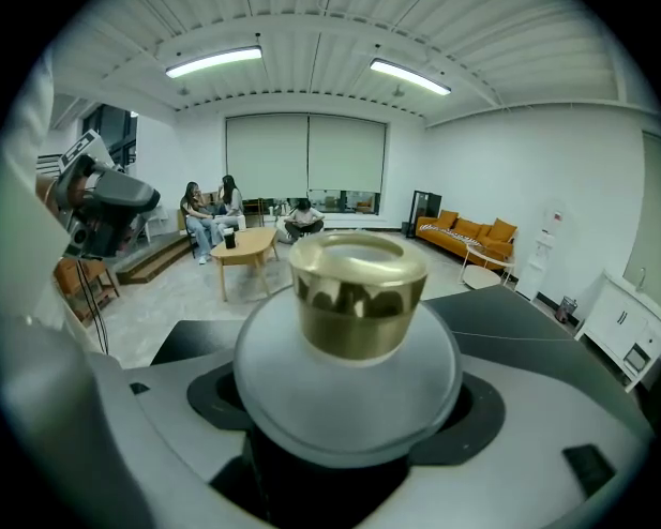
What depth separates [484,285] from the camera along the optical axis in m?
1.434

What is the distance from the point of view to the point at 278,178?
328.6 centimetres

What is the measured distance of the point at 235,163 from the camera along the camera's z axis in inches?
116.40

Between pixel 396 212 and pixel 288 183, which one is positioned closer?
pixel 288 183

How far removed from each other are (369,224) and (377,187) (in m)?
0.932

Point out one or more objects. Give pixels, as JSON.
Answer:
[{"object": "gold cap", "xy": [360, 291]}]

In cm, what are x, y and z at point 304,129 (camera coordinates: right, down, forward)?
(-57.1, -292.1, 289.8)

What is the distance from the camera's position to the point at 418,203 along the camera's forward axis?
3.144 m

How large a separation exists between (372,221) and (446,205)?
68.95 inches

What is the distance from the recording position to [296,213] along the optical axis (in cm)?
276.1

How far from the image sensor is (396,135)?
9.869 ft

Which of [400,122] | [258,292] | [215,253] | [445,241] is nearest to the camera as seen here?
[215,253]

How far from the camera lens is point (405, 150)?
3.177 m

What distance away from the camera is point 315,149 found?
123.42 inches

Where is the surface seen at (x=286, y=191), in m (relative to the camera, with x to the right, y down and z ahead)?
(-0.998, -1.662, 3.442)

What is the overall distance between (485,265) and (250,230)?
3062 millimetres

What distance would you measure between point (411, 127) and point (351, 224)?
283.0 centimetres

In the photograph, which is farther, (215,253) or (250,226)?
(250,226)
